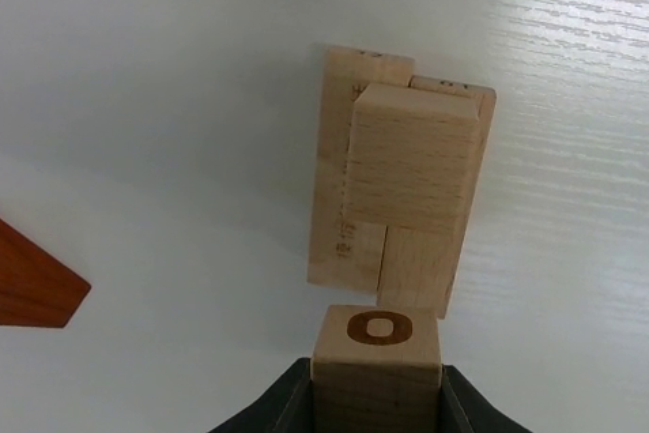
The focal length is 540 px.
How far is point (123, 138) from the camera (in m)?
0.18
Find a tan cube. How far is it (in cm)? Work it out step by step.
Position in the image: (414, 140)
Endpoints: (349, 149), (471, 168)
Apparent size = sqrt((471 - 349)^2 + (168 - 149)^2) = 123 px
Physical size: about 2.9 cm
Distance = focal length * physical size / apparent size = 540 * 2.9 / 123 = 12.7 cm
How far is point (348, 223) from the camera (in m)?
0.17
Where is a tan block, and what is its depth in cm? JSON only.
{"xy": [347, 247], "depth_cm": 17.6}
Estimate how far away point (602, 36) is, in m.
0.15
